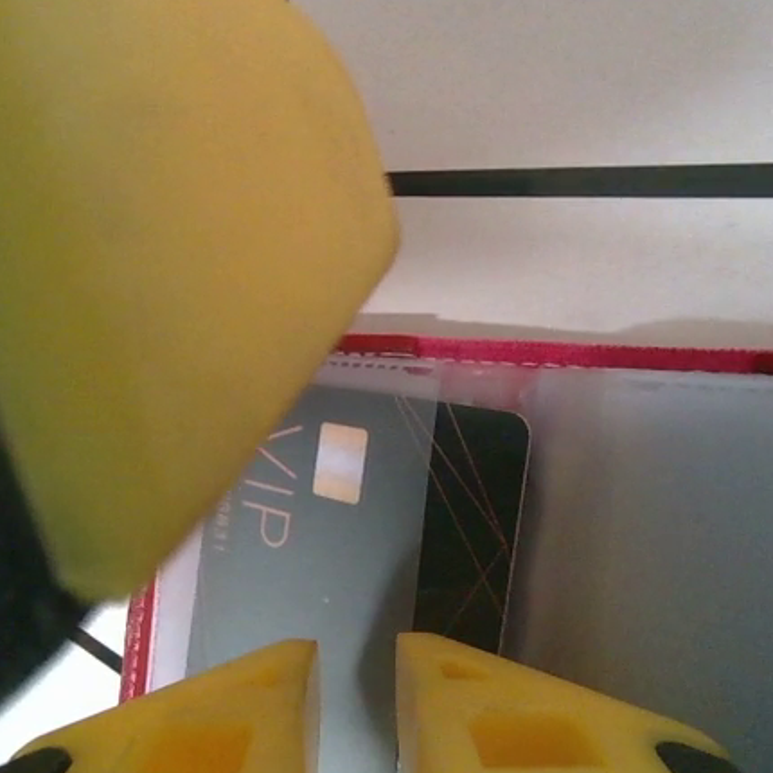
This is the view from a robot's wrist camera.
Is the card holder seen at (630, 358) to your left, gripper-wise?
A: No B: Yes
A
If the hand keeps moving straight where it points, how far until the fingertips are level with the grey credit card seen at (288, 549) (inches)? Roughly is fine.
1 inch
right shift needed to reach the grey credit card seen at (288, 549)?
A: No B: Yes
A
does the gripper's pointing line pass within 0.4 inches of the black credit card seen at (477, 513)
A: No B: Yes
A
